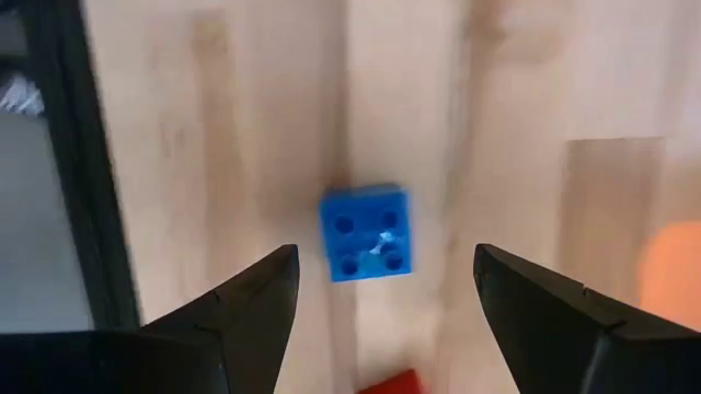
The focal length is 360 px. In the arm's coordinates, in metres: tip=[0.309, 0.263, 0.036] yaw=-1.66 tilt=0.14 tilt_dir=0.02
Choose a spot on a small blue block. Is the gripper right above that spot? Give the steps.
Small blue block: at (367, 232)
Going straight down, the gripper lands at: (387, 237)
Error right in the picture ≈ -0.007 m
Error up in the picture ≈ 0.001 m
Picture right, in the arm's axes = (cos(yaw), sin(yaw)) = (cos(-1.66), sin(-1.66)) = (-0.089, -0.996)
Picture up, in the arm's axes = (-sin(yaw), cos(yaw)) = (0.996, -0.089)
Move = error right * picture right + error up * picture up = -0.007 * (-0.089, -0.996) + 0.001 * (0.996, -0.089) = (0.002, 0.007) m
New position = tip + move = (0.309, 0.263) + (0.002, 0.007) = (0.311, 0.270) m
Length of the move = sqrt(0.002^2 + 0.007^2) = 0.007 m
Lined up (within 0.02 m)? 0.007 < 0.02, so yes
